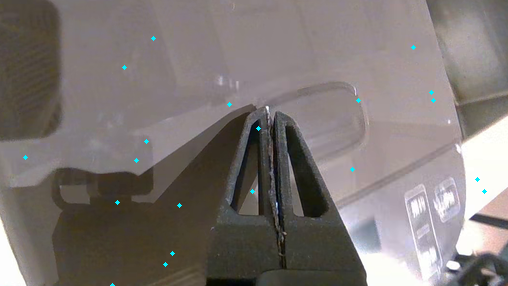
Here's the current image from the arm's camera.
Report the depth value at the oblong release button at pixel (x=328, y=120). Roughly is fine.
Around 176 millimetres
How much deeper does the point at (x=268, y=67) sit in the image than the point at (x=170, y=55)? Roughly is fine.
Around 23 millimetres
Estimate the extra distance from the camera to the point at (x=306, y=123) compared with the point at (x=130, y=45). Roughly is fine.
Around 37 millimetres
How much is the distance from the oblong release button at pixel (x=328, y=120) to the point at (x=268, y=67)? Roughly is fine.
Around 44 millimetres
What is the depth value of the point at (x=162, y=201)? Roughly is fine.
Around 135 millimetres
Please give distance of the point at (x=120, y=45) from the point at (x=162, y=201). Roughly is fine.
Around 70 millimetres
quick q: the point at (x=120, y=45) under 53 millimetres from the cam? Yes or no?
No
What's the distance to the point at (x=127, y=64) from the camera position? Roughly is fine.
Around 132 millimetres
